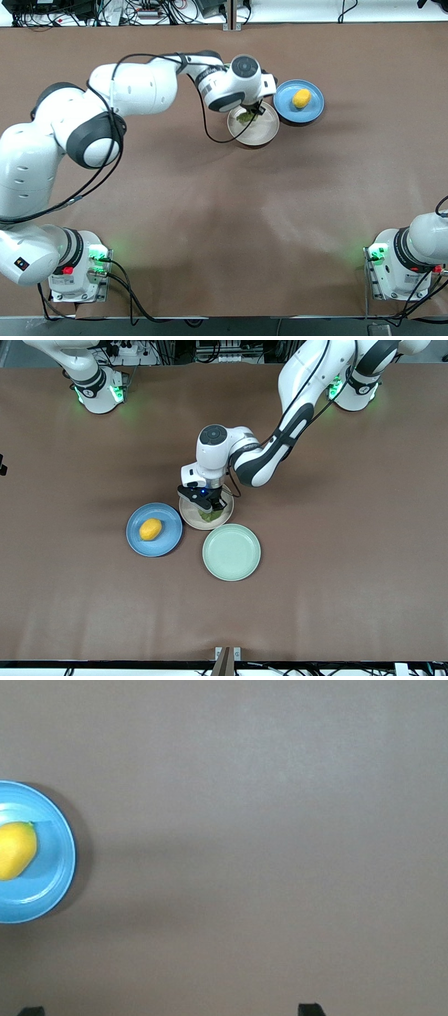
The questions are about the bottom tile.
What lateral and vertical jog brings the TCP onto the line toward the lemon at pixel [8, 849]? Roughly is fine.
23 centimeters to the left, 2 centimeters up.
